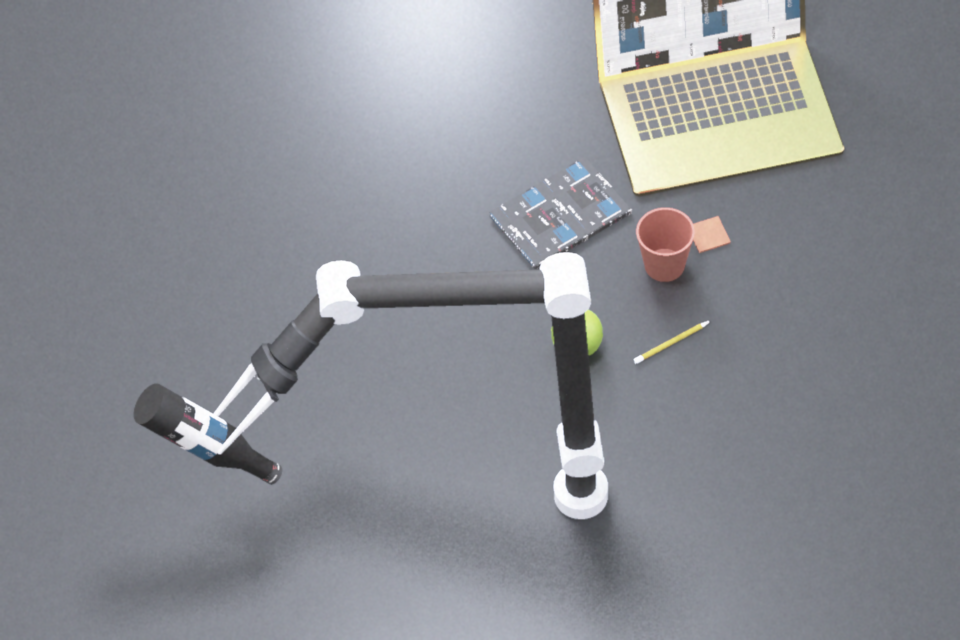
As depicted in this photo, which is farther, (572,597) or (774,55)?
(774,55)

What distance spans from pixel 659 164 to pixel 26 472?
1.061 meters

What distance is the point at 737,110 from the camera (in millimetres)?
5208

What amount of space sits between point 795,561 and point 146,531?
920 mm

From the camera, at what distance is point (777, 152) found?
516.3 cm

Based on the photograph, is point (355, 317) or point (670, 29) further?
point (670, 29)

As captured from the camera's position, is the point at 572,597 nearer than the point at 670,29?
Yes

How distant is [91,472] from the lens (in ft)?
16.085

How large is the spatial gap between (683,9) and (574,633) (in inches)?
40.53

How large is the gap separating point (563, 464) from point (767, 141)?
2.398 ft

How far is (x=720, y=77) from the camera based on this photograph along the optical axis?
524.3cm

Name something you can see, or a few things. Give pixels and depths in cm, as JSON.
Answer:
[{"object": "laptop", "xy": [710, 89], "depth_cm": 523.1}, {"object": "bottle", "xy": [200, 433], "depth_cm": 456.3}]

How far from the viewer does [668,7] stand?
517.7 cm

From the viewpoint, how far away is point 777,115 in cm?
520.1

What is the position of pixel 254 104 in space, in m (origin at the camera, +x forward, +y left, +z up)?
(5.258, 0.348, 0.333)

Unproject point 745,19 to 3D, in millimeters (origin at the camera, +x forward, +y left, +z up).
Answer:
(5225, -407, 461)

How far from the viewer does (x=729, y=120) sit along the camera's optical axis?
5.198m

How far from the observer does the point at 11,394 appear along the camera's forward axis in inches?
196.06
